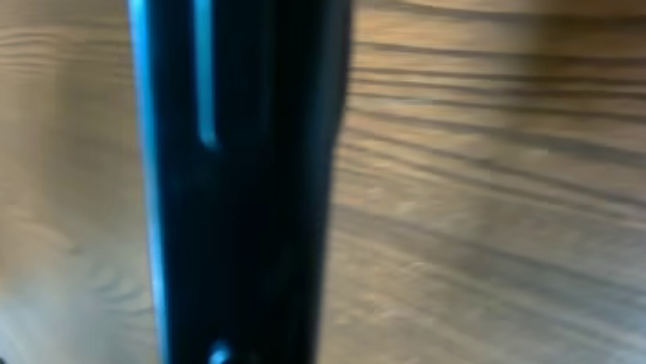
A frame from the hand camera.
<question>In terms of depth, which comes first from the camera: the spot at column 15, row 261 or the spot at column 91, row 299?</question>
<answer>spot at column 91, row 299</answer>
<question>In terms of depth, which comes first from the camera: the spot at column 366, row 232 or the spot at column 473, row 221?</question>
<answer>spot at column 473, row 221</answer>
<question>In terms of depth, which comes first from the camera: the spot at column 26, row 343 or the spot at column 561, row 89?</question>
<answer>spot at column 561, row 89</answer>
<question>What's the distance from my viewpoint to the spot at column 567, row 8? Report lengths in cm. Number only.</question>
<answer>15.0</answer>
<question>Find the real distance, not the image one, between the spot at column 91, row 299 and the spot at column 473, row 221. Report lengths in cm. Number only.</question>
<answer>33.8</answer>
